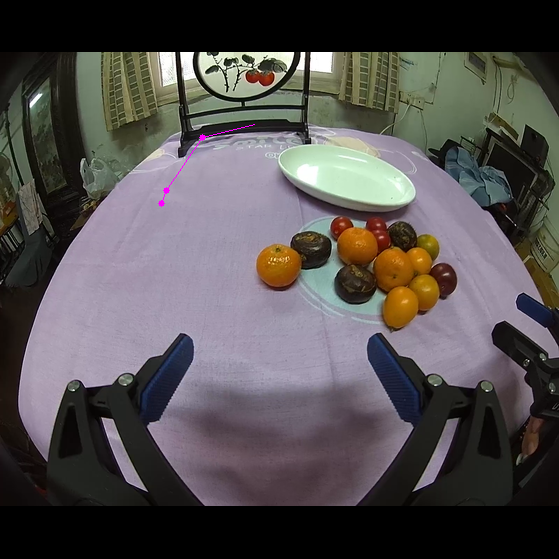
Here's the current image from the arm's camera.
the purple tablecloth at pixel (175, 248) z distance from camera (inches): 10
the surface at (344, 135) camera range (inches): 21
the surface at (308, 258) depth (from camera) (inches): 9
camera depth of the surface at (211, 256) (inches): 9
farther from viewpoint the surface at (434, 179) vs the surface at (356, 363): surface at (434, 179)
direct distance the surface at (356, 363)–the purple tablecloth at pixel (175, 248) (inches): 9
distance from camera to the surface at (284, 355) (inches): 7
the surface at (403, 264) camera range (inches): 7
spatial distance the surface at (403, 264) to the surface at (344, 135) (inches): 22
